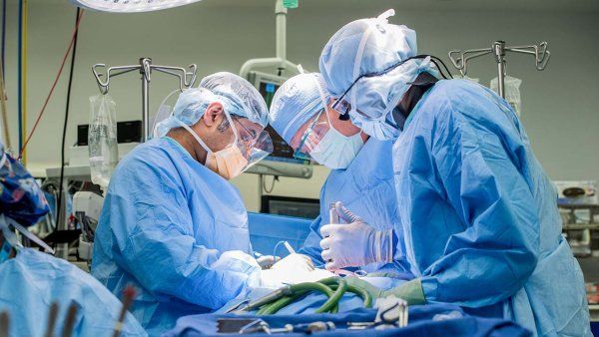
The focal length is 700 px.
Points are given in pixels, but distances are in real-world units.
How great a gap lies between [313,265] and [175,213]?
2.13ft

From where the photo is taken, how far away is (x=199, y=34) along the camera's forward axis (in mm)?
4977

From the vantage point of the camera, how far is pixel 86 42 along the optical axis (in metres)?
4.89

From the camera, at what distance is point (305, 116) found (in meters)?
2.44

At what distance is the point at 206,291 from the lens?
195 centimetres

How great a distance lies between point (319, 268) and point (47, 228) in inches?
79.7

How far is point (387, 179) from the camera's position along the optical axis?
225 centimetres

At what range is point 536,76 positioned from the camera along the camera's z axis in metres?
5.17

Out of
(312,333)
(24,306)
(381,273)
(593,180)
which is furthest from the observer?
(593,180)

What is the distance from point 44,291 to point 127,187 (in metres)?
0.63

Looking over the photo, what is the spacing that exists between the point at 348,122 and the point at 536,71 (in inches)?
127

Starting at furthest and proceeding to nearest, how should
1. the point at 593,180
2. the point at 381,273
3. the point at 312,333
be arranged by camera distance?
the point at 593,180 > the point at 381,273 > the point at 312,333

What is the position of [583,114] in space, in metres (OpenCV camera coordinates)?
(2.12, -0.41, 5.18)

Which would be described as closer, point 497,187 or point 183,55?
point 497,187

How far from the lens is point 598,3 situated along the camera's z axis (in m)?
5.12

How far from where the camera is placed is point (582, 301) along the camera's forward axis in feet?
5.45

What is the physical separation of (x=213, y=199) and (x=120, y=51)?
2.94m

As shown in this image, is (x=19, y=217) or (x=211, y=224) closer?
(x=19, y=217)

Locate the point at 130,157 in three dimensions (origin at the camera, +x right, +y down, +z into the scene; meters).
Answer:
(-0.52, -0.04, 2.13)

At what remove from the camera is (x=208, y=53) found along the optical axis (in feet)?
16.3

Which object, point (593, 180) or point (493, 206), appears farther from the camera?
point (593, 180)

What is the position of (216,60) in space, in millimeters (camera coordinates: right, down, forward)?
(-596, -775, 4973)

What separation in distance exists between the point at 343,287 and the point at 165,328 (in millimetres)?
754
